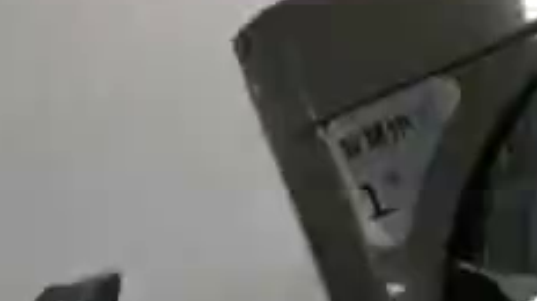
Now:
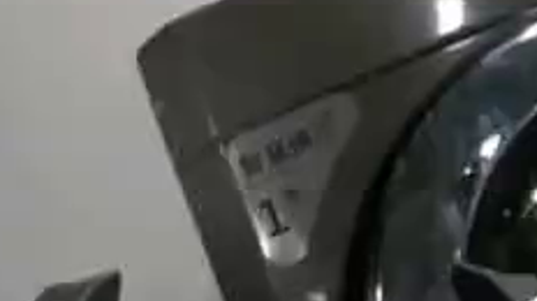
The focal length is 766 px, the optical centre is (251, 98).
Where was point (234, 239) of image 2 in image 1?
[331, 222]
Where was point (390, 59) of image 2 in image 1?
[492, 40]
